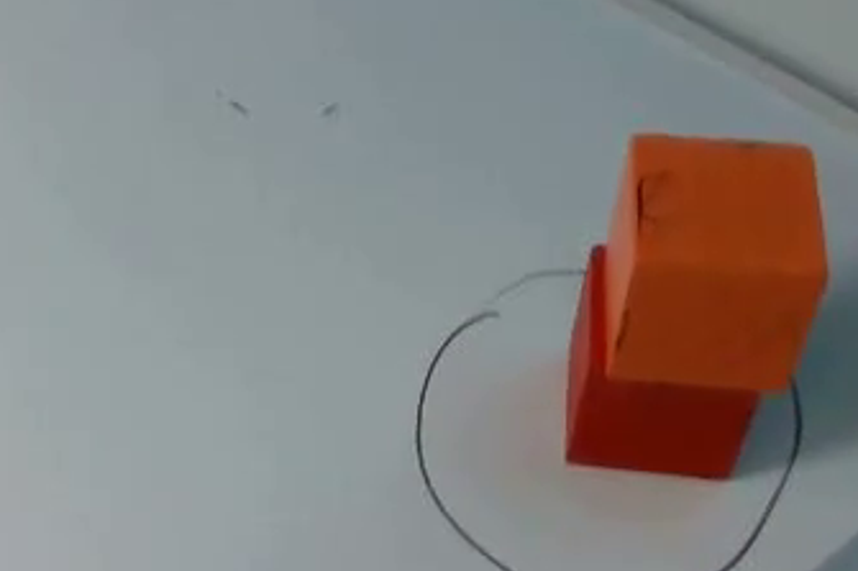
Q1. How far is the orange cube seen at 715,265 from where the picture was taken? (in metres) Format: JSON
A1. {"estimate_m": 0.410}

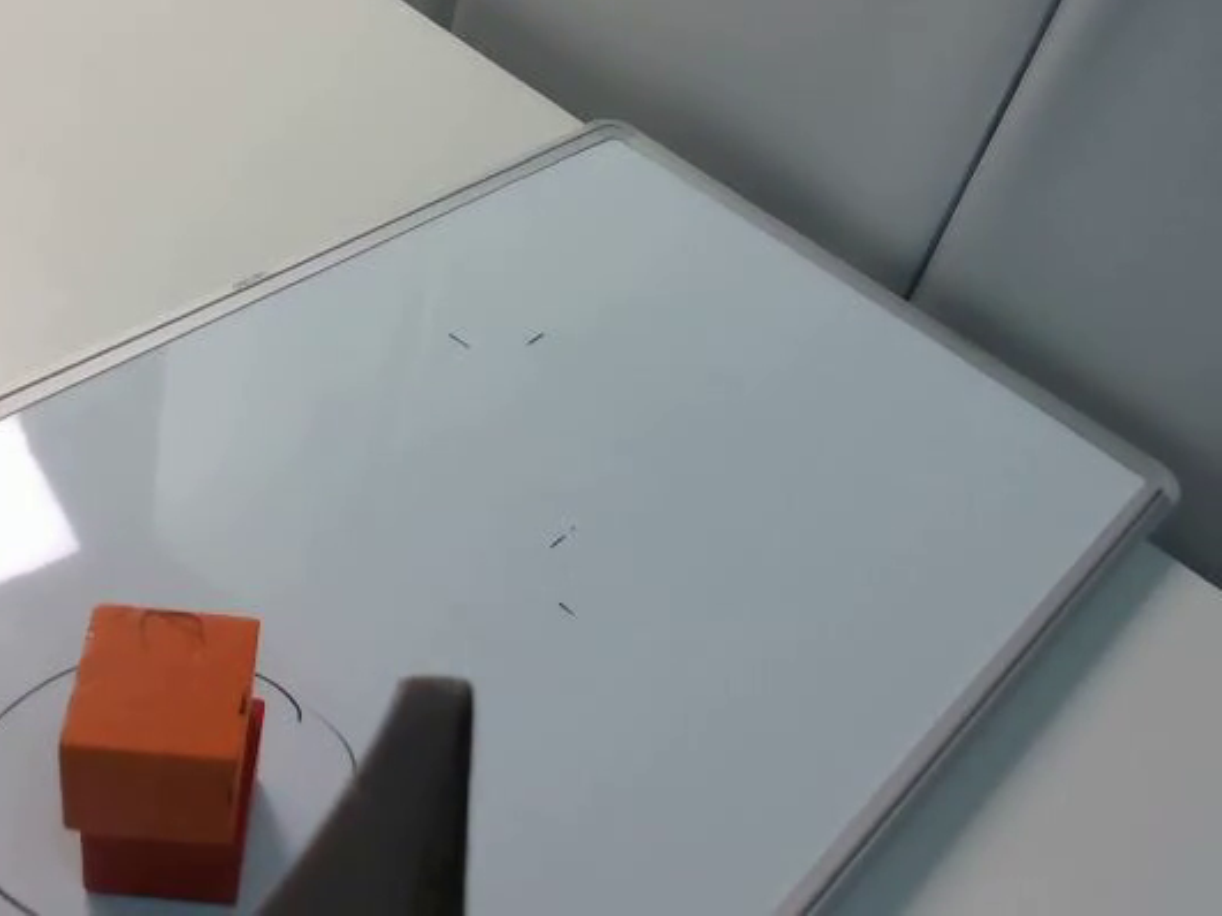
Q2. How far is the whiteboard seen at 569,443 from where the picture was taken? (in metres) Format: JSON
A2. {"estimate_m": 0.669}

